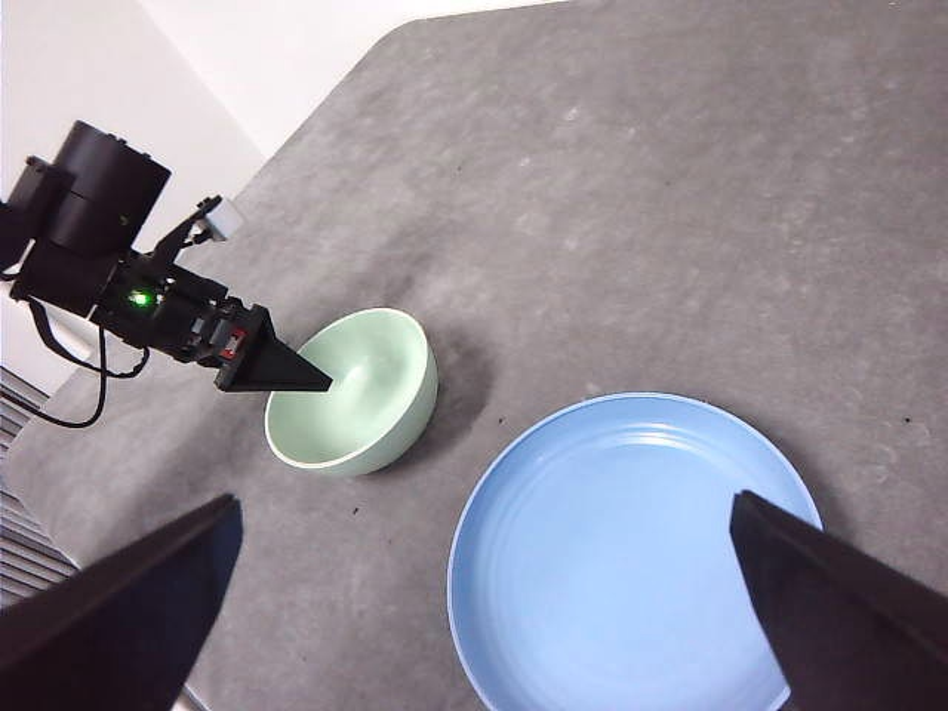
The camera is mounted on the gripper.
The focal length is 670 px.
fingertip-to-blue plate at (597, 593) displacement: 60 millimeters right, 182 millimeters down, 189 millimeters forward
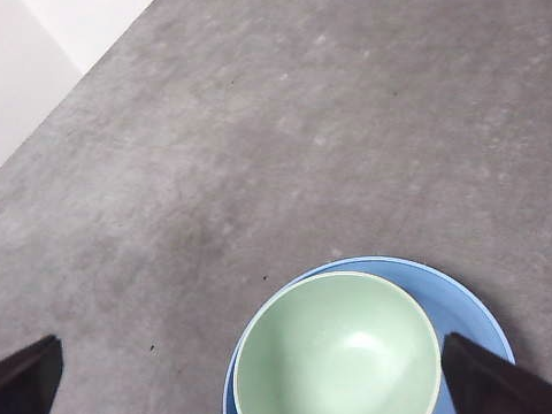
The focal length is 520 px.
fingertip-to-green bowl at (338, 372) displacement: 64 millimeters right, 167 millimeters down, 214 millimeters forward
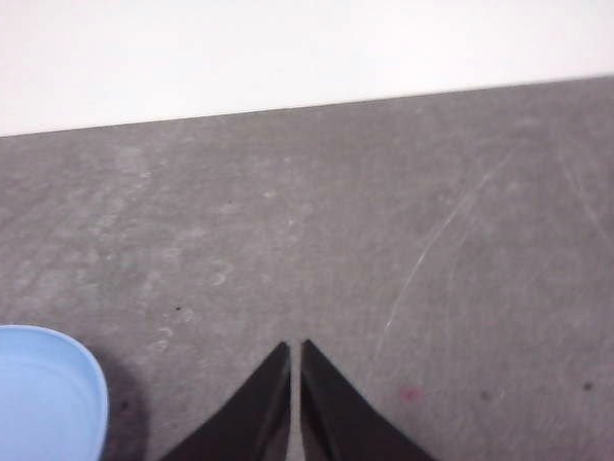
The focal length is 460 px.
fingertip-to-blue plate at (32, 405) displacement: 152 millimeters left, 113 millimeters down, 115 millimeters forward
